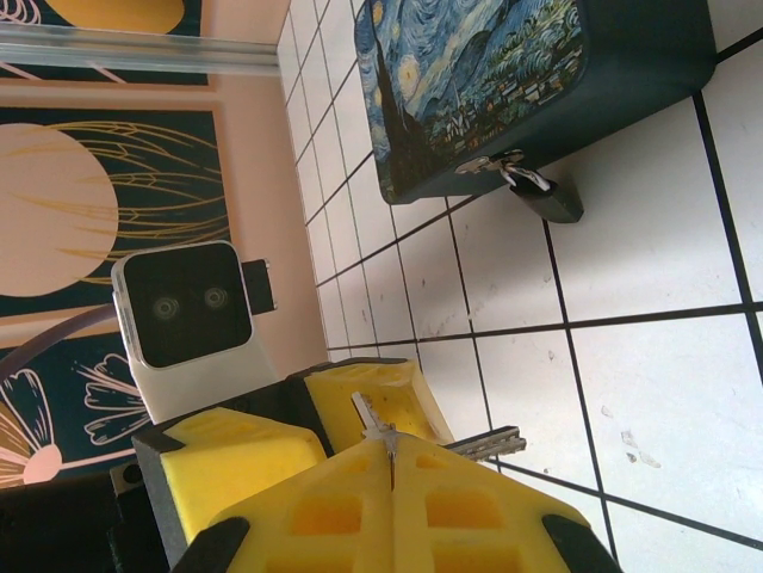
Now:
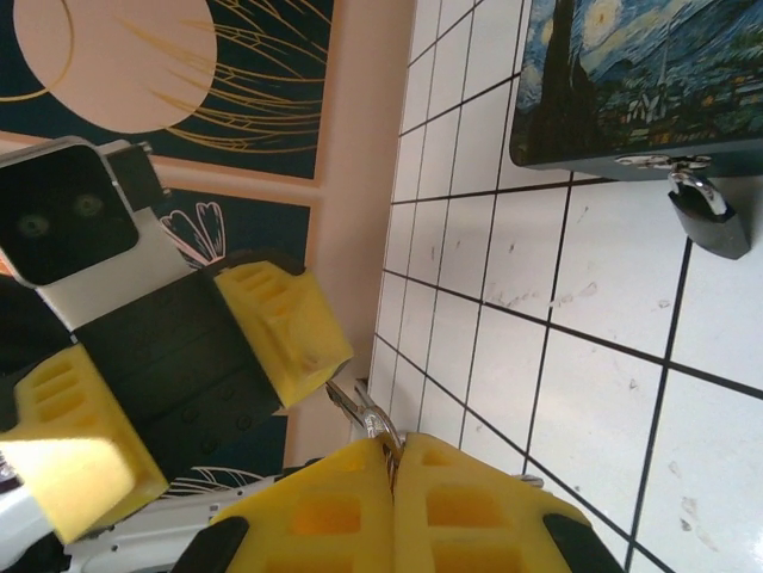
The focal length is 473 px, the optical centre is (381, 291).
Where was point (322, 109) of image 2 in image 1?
[229, 222]
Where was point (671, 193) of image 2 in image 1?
[512, 187]
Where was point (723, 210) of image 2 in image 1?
[547, 186]
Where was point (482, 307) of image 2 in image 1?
[418, 345]
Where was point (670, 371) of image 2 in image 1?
[572, 331]
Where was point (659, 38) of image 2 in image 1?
[447, 76]
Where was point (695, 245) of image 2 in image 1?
[549, 222]
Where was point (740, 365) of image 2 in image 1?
[614, 302]
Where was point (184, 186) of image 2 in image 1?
[112, 329]
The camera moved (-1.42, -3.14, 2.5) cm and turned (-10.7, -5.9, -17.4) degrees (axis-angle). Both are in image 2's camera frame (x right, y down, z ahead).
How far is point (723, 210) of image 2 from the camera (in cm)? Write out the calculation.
Match in image 1: (547, 186)
Lens distortion: small
Without the rotation = (547, 186) rotated by (10.7, 5.9, 17.4) degrees = (655, 152)
Parallax in x = 655 - 723 = -68 px
Pixels from centre = 655 - 381 = 274 px
Depth = (focal length · move right - pixels from centre · move ahead) / parallax = (473 · (-1.42) - 274 · 2.5) / (-68) = (-671.66 - 685) / (-68) = -1356.66 / (-68) = 20.0 cm
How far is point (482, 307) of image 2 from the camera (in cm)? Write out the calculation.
Match in image 1: (418, 345)
Lens distortion: small
Without the rotation = (418, 345) rotated by (10.7, 5.9, 17.4) degrees = (462, 274)
Parallax in y = 274 - 307 = -33 px
Pixels from centre = 274 - 291 = -17 px
Depth = (focal length · move down - pixels from centre · move ahead) / parallax = (473 · (-3.14) - (-17) · 2.5) / (-33) = (-1485.22 - (-42.5)) / (-33) = -1442.72 / (-33) = 43.7 cm
